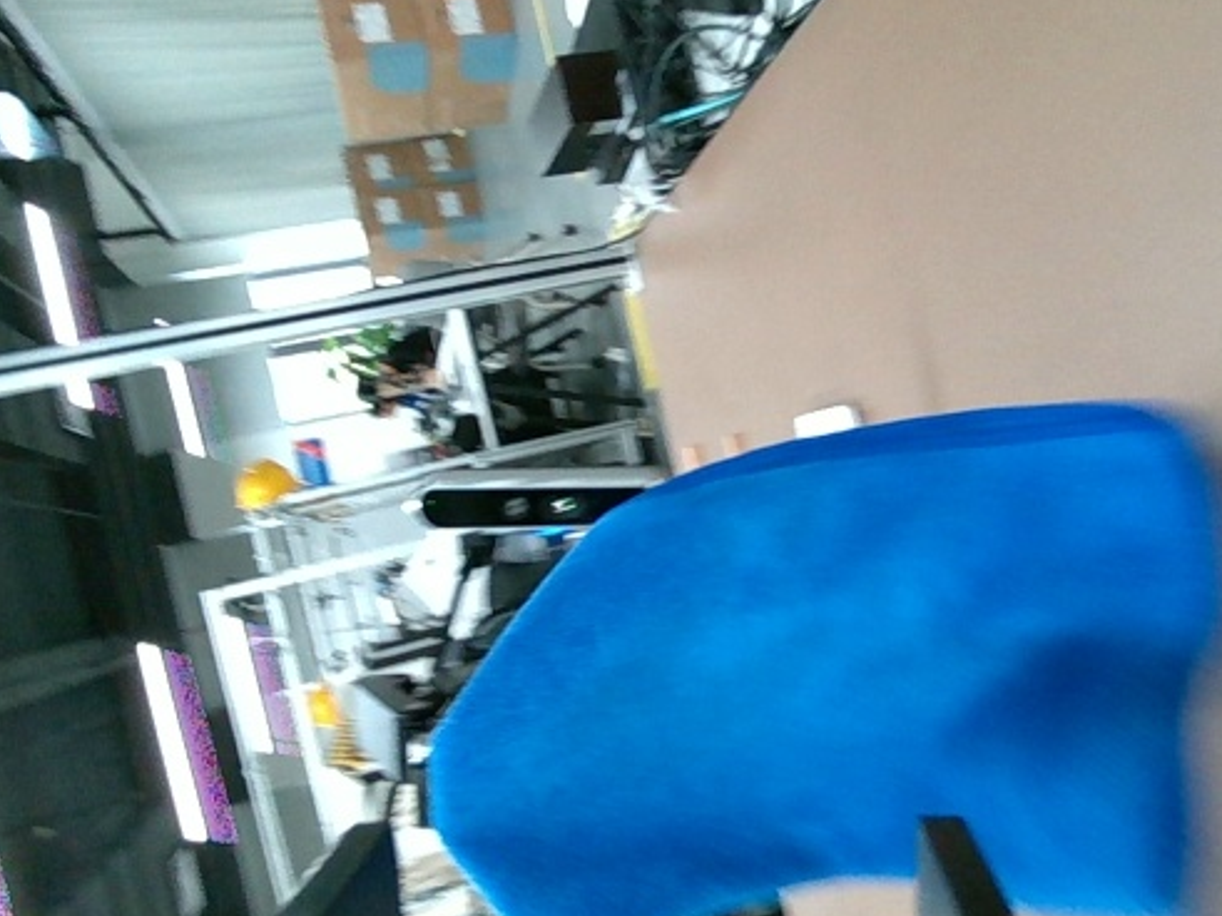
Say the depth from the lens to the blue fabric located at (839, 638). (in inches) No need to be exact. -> 9 in
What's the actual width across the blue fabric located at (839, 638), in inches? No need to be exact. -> 4 in
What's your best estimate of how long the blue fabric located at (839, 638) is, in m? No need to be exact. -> 0.18 m
